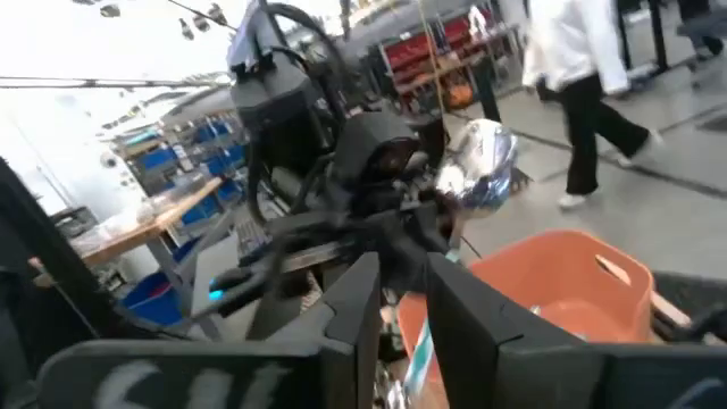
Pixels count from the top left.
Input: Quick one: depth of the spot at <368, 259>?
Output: roughly 10.0 centimeters
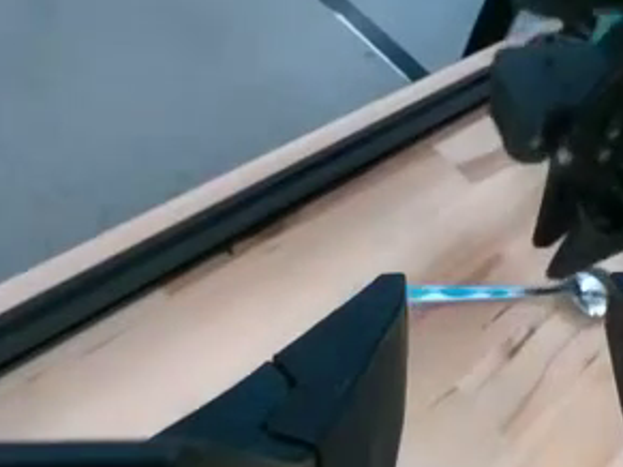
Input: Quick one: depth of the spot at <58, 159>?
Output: roughly 148.7 centimeters
